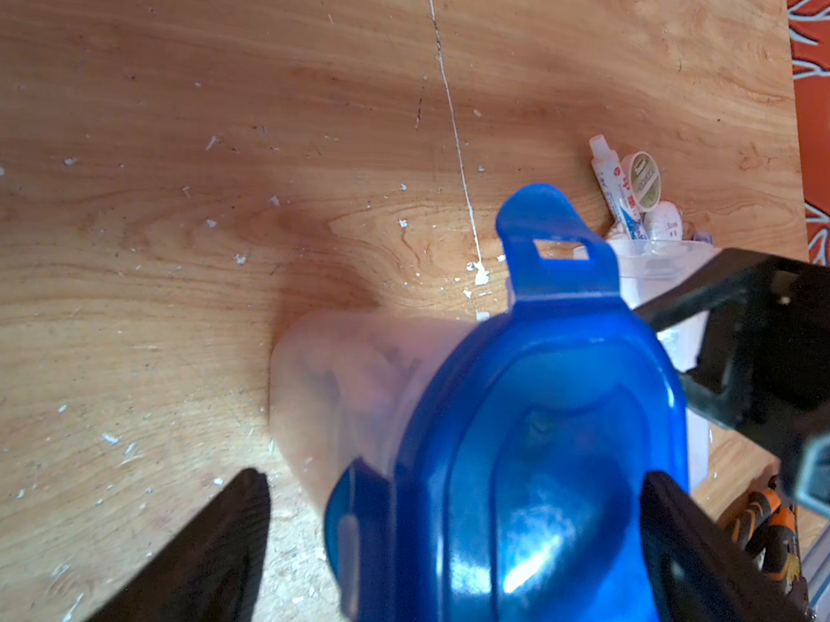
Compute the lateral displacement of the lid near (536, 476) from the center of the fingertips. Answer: right: 1.5 cm
